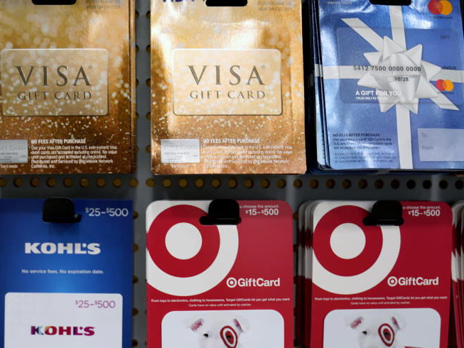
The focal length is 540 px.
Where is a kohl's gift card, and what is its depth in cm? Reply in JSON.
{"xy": [63, 329], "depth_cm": 39.2}
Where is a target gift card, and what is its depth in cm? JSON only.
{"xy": [219, 294], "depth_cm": 38.4}
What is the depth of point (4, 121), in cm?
35.6
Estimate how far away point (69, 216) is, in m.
0.385
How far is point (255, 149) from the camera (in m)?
0.353
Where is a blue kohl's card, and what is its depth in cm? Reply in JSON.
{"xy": [62, 291], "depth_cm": 39.2}
